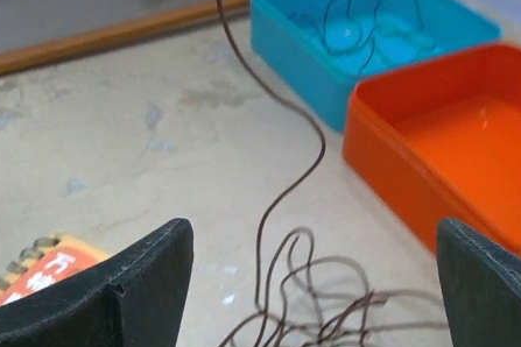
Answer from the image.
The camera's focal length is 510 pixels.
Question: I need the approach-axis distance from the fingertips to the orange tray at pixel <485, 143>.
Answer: Estimated 21 cm.

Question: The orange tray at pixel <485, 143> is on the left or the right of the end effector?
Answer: Right, that's it.

